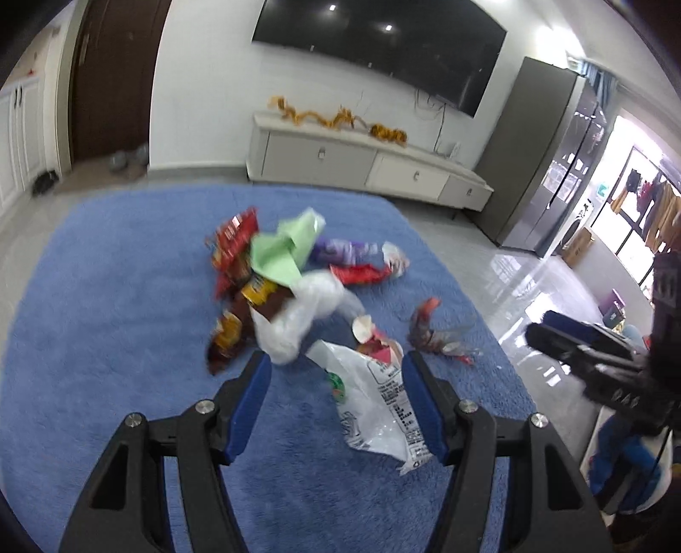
Prompt: What is the distance between the camera and the grey fridge at column 545, row 158? (in centimetres) Round it.
Response: 128 cm

Prompt: What's the length of the vector from the spot at column 517, row 284 to the white plastic bag at column 374, row 408? (in centimetres) Round it.
Response: 187 cm

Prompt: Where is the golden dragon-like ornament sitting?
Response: It is on top of the long, low cabinet beneath the television.

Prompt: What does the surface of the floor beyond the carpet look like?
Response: Shiny, pale and reflective

Prompt: Camera-to-white plastic bag at column 374, row 408 range? (in centimetres) Round it.
Response: 16 cm

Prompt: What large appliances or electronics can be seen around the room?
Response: A television, a fridge and a washing machine

Prompt: Report the depth value at the purple wrapper at column 340, row 250. (in centimetres) Round it.
Response: 27 cm

